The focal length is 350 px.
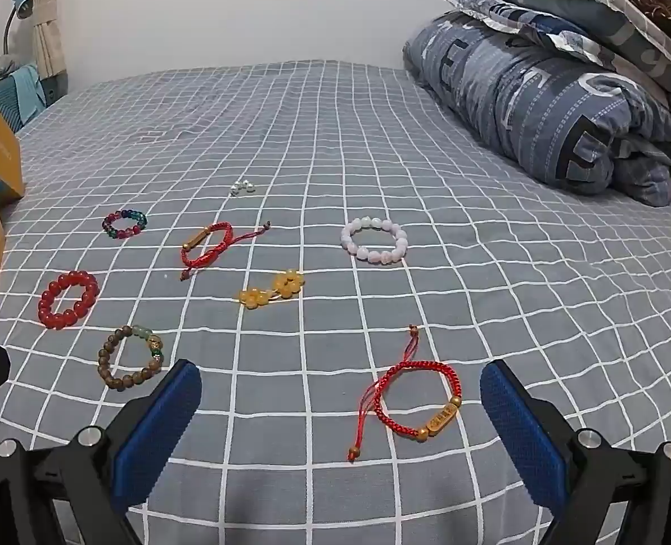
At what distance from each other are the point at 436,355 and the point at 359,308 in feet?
0.240

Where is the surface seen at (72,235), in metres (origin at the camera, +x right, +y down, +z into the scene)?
(-0.326, -0.044, 0.337)

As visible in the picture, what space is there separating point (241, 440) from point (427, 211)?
1.082 feet

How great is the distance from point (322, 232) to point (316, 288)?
0.085 m

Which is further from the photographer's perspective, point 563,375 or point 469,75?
point 469,75

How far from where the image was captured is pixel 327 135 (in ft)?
2.154

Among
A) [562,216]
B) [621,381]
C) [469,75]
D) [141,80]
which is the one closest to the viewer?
[621,381]

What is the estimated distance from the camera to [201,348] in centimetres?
24.0

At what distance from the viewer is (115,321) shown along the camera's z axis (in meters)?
0.250

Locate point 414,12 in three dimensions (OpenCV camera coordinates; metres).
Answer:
(0.276, -0.927, 0.959)

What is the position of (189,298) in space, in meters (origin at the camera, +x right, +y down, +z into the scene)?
(-0.125, 0.022, 0.278)

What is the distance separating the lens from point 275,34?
1.007 metres

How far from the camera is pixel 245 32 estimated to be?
39.02 inches

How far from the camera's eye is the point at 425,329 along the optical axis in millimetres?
267

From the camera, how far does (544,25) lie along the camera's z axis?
41.8cm

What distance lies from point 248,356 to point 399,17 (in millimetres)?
1247

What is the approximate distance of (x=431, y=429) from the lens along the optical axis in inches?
7.50

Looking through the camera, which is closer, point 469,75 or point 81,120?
point 469,75

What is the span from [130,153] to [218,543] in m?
0.679

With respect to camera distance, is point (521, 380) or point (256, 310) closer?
point (521, 380)

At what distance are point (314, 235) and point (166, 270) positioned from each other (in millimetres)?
154

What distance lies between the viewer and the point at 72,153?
1.961 ft

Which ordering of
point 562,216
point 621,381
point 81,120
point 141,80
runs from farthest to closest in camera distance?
point 141,80 > point 81,120 > point 562,216 > point 621,381
